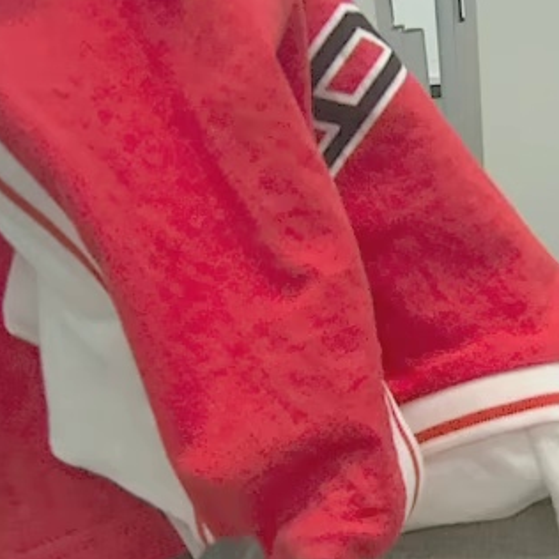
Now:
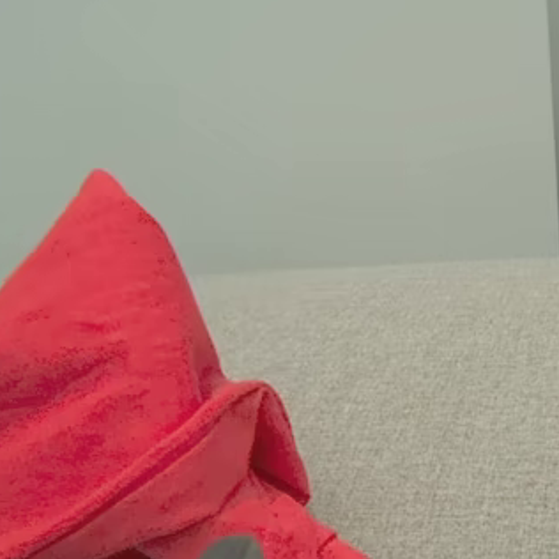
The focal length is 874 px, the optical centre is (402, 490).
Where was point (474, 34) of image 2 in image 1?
hidden
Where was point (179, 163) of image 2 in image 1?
hidden
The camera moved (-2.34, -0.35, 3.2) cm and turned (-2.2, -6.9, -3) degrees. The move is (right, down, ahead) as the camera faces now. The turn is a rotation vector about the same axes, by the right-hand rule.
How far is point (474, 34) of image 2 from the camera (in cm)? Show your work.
Match in image 1: hidden, so can't triangulate
Estimated depth ≈ 69.2 cm
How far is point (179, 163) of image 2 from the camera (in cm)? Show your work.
Match in image 1: hidden, so can't triangulate
Estimated depth ≈ 79.9 cm
